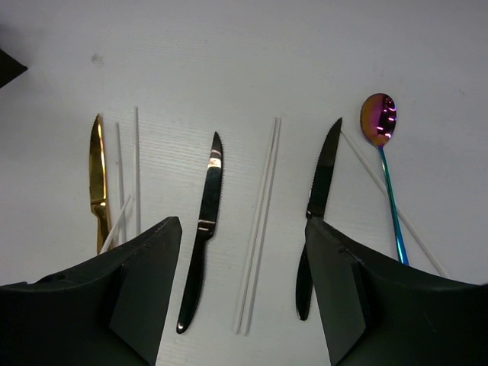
Knock the slim black knife at (210,200) into the gold metal knife at (97,168): which way does the gold metal knife at (97,168) go on camera, left or right?
a. right
b. left
Answer: b
To put the gold metal knife at (97,168) on the opposite side of the slim black knife at (210,200) in the camera's view, should it be moved right or left?
a. left
b. right
Answer: b
